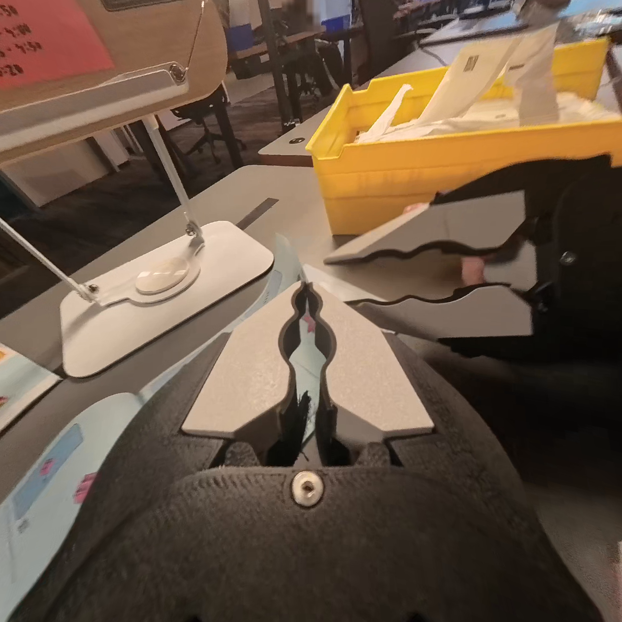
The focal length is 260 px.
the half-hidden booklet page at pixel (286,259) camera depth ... 6.4 inches
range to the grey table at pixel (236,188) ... 18.5 inches
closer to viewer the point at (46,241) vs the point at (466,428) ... the point at (466,428)
